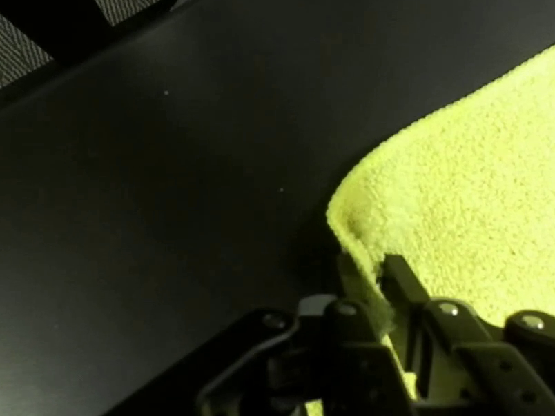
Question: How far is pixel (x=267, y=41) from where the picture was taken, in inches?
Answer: It's about 6.7 inches away.

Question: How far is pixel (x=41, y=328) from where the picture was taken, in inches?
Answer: It's about 6.7 inches away.

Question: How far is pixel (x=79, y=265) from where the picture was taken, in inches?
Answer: It's about 6.7 inches away.

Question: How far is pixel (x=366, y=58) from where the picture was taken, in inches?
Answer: It's about 6.9 inches away.

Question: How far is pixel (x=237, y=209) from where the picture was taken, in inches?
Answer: It's about 6.9 inches away.

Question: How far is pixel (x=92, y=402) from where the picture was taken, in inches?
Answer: It's about 6.9 inches away.

